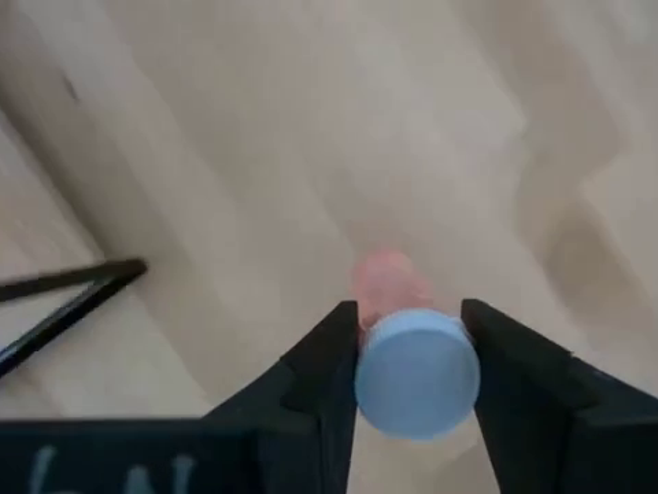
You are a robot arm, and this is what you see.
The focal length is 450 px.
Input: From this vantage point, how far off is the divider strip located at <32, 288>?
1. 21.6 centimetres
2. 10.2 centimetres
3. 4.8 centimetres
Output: 1. 21.6 centimetres
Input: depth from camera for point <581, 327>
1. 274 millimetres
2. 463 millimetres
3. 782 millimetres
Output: 1. 274 millimetres
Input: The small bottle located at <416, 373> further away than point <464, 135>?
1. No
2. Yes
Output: 1. No
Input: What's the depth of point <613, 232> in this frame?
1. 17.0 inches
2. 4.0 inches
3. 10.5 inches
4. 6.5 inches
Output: 3. 10.5 inches
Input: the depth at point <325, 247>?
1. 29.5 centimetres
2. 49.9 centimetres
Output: 1. 29.5 centimetres
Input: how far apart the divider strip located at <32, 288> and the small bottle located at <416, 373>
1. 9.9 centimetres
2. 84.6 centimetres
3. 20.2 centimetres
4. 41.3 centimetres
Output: 3. 20.2 centimetres
